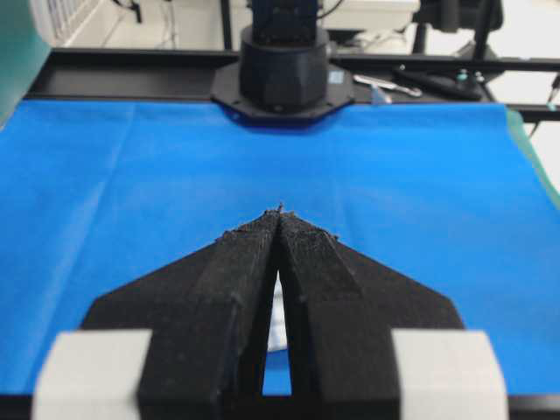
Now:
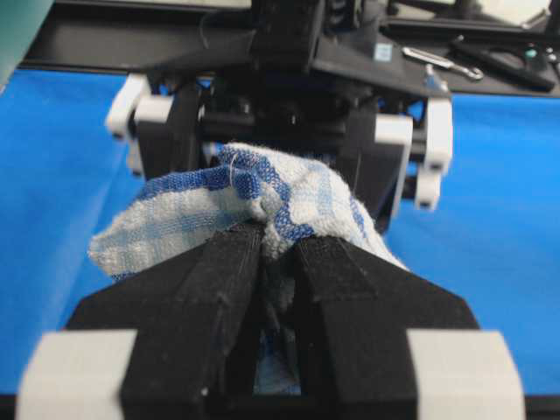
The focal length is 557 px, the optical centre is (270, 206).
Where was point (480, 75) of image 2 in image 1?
[420, 93]
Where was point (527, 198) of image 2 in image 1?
[459, 175]
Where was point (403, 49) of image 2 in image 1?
[354, 76]
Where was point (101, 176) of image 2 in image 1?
[101, 173]
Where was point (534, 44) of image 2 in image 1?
[465, 70]
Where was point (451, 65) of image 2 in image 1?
[395, 86]
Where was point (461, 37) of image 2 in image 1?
[403, 66]
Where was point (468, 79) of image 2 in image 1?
[410, 96]
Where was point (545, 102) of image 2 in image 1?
[474, 108]
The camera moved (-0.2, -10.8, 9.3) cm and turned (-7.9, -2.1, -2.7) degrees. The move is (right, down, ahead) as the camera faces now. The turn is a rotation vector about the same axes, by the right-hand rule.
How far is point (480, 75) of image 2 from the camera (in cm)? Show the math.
Match in image 1: (420, 93)
Lens distortion: small
Without the rotation = (420, 93) rotated by (7.9, 2.1, 2.7) degrees = (456, 17)
Parallax in y = 17 − 75 = -58 px
Pixels from centre = 17 − 206 = -189 px
Depth = (focal length × move down − pixels from centre × move ahead) / parallax = (557 × (-10.8) − (-189) × 9.3) / (-58) = (-6015.6 − (-1757.7)) / (-58) = -4257.9 / (-58) = 73.4 cm
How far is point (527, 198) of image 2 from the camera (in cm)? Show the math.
Match in image 1: (459, 175)
Lens distortion: small
Without the rotation = (459, 175) rotated by (7.9, 2.1, 2.7) degrees = (489, 106)
Parallax in y = 106 − 198 = -92 px
Pixels from centre = 106 − 206 = -100 px
Depth = (focal length × move down − pixels from centre × move ahead) / parallax = (557 × (-10.8) − (-100) × 9.3) / (-92) = (-6015.6 − (-930)) / (-92) = -5085.6 / (-92) = 55.3 cm
